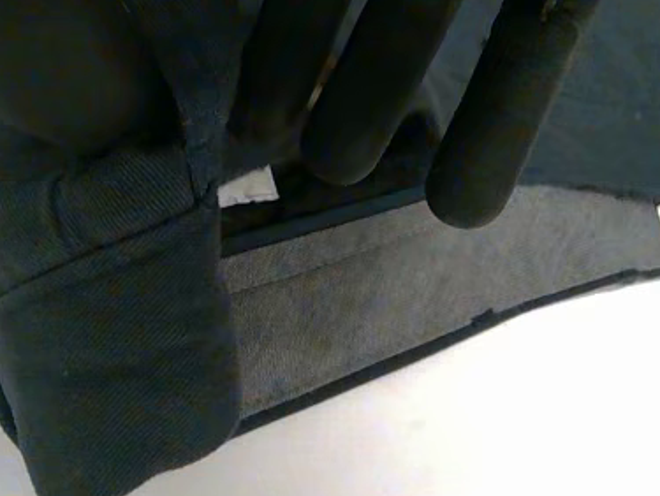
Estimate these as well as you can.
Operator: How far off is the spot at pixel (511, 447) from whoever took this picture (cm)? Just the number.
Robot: 22.2
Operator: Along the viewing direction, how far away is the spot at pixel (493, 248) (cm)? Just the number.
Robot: 24.4
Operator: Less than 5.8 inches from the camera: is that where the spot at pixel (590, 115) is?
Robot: No
